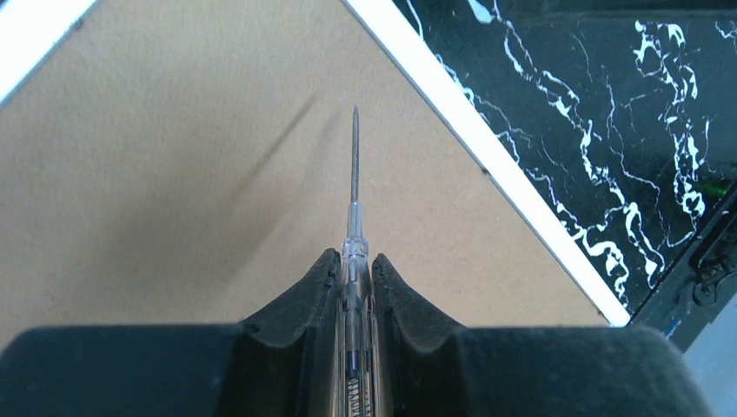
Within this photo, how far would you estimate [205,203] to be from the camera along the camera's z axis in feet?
0.603

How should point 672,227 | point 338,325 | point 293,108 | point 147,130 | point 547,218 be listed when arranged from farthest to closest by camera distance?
1. point 672,227
2. point 547,218
3. point 293,108
4. point 147,130
5. point 338,325

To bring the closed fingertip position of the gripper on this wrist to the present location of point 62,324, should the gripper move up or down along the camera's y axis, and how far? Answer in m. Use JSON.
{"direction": "down", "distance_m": 0.035}

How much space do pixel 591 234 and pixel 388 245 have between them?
0.680 feet

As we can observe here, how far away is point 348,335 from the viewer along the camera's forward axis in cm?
11.5

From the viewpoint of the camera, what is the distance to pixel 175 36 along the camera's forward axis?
161mm

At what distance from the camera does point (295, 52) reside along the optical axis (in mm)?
181

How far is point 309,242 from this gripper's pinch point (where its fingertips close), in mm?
66

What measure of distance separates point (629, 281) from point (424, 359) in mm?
412

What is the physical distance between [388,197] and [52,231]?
16.3 centimetres

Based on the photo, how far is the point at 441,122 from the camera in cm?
22.0

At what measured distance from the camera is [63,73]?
15.0 centimetres

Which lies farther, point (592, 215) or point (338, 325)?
point (592, 215)

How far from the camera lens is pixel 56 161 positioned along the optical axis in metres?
0.157

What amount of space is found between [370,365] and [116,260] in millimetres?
136

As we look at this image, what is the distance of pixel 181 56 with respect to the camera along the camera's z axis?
0.164 metres

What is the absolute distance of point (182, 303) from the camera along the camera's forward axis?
0.192 meters

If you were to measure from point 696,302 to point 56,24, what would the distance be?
565 millimetres

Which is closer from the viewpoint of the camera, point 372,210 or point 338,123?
point 338,123

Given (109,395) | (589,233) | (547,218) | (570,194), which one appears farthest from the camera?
(589,233)

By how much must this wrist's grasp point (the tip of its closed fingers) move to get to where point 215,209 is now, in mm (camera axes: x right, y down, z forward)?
(-70, -19, 37)

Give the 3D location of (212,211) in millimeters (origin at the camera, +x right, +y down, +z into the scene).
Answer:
(-74, 0, 186)

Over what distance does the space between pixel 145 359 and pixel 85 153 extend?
0.547 ft

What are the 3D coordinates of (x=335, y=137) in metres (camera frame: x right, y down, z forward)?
(-0.014, -0.040, 0.200)

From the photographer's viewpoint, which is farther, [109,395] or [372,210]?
[372,210]

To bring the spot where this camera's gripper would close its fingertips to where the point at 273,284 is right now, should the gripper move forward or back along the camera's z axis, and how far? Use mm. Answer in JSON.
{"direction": "forward", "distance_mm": 59}

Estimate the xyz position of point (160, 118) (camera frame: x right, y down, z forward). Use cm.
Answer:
(-9.0, -4.2, 16.7)
